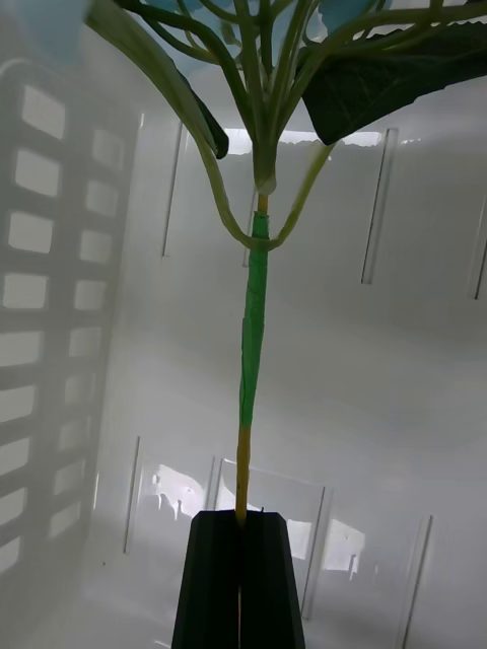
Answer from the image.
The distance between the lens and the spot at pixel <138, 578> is 233 millimeters.
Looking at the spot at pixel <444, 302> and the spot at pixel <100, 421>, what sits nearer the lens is the spot at pixel <444, 302>.
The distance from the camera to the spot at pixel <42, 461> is 197 millimeters.
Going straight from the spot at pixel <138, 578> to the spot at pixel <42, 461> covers 97 millimeters.
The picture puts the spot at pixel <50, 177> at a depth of 175 millimeters.
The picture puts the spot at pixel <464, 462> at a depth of 183 millimeters.
